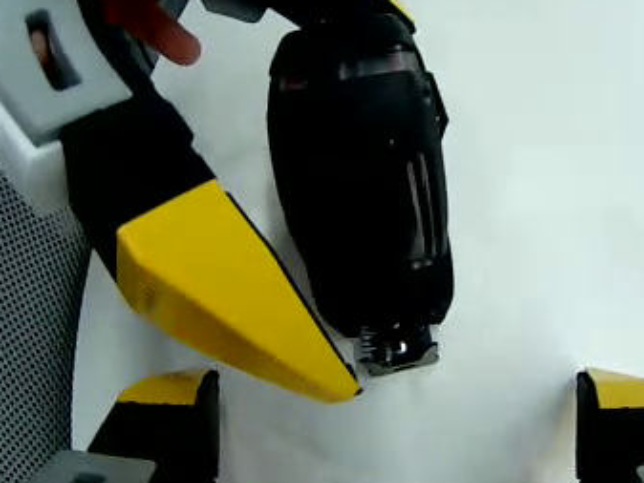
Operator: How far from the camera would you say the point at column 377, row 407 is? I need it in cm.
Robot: 13.0
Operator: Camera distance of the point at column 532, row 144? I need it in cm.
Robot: 16.4
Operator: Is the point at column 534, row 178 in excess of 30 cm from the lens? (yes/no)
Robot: No
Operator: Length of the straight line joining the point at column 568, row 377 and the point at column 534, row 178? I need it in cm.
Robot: 8.6
